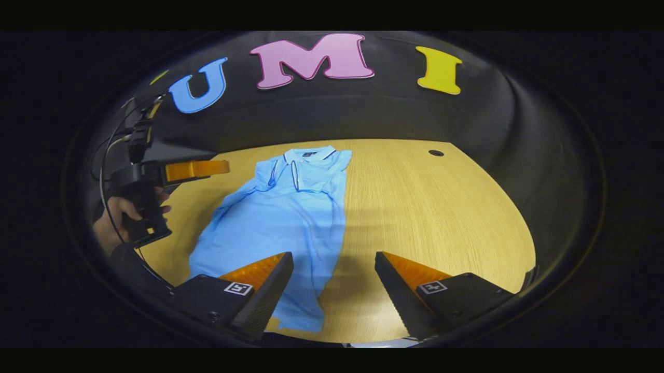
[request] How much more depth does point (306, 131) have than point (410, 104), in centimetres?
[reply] 12.8
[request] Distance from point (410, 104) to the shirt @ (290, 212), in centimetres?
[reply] 61.0
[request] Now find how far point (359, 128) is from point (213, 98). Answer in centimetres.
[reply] 64.0
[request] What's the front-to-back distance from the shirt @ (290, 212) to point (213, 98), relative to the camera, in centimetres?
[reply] 8.8
